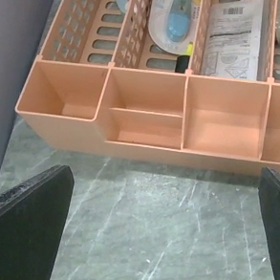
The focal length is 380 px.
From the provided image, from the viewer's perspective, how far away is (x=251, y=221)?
37.9cm

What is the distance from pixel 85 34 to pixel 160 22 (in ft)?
0.342

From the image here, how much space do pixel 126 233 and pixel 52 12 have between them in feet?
1.176

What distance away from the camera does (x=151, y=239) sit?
389mm

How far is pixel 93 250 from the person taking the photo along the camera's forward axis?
0.395 metres

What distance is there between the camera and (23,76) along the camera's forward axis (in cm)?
52.3

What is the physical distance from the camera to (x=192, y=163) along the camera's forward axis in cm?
40.1

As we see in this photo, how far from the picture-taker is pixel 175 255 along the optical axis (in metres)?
0.378

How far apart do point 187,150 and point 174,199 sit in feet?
0.197

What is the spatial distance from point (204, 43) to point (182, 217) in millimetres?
222

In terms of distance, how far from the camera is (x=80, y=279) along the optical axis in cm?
38.4

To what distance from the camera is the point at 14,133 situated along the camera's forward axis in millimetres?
475

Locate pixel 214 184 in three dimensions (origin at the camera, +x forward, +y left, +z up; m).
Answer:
(0.403, -0.082, -0.049)

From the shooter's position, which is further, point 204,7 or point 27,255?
point 204,7

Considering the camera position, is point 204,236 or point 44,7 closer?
point 204,236

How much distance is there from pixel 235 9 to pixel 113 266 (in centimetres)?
35.0

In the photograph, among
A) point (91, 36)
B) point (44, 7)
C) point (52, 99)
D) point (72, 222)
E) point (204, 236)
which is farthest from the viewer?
point (44, 7)

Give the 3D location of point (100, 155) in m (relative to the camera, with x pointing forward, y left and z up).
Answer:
(0.440, 0.044, -0.017)

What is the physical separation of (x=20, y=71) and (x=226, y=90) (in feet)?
0.950

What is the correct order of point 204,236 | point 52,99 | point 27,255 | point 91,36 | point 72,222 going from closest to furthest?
point 27,255 → point 204,236 → point 72,222 → point 52,99 → point 91,36

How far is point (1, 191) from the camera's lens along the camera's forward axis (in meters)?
0.441

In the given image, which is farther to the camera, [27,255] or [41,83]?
[41,83]

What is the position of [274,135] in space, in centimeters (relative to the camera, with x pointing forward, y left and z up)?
(41.1, -15.2, 0.5)
